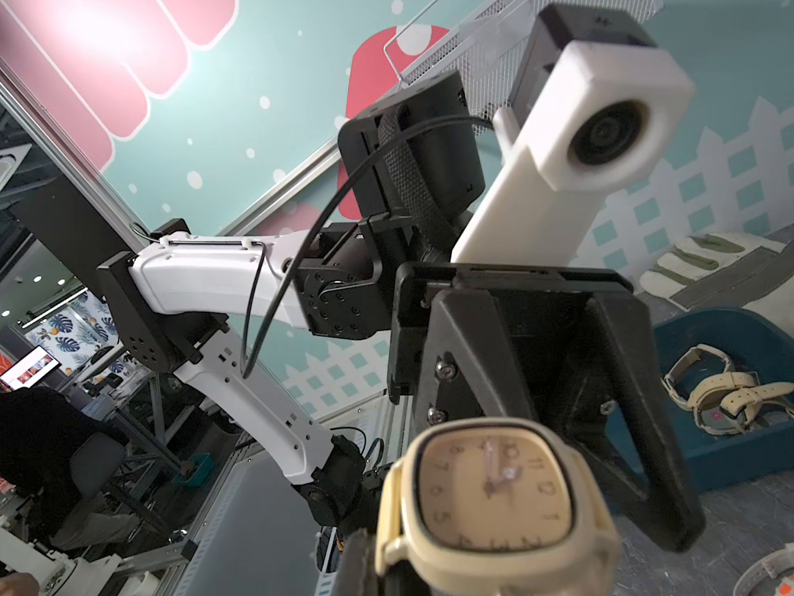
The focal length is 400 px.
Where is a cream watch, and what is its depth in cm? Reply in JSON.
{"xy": [494, 515], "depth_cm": 6.7}
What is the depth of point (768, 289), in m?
0.472
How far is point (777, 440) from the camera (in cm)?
31.7
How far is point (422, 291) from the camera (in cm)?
17.0
